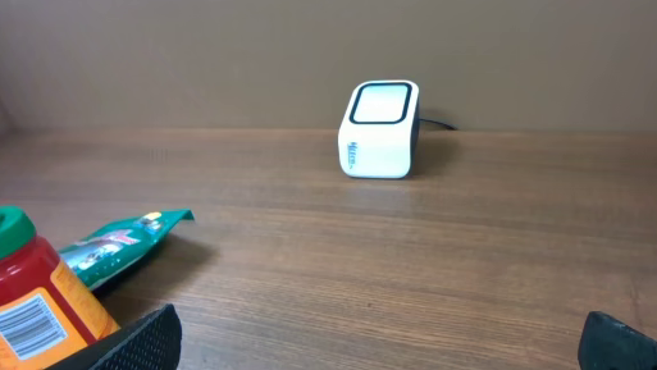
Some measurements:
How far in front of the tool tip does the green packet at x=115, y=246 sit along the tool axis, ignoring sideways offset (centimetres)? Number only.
23.6

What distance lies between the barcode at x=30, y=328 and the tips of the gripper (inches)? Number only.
9.5

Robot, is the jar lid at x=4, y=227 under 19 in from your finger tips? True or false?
true

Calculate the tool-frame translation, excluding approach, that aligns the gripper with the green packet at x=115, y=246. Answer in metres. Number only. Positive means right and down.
(-0.238, 0.136)

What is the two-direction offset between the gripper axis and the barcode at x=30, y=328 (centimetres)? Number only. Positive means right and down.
(-19.6, 10.0)

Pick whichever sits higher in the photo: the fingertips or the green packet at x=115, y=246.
the green packet at x=115, y=246

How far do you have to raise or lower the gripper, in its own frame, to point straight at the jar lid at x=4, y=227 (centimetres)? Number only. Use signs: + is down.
4.5

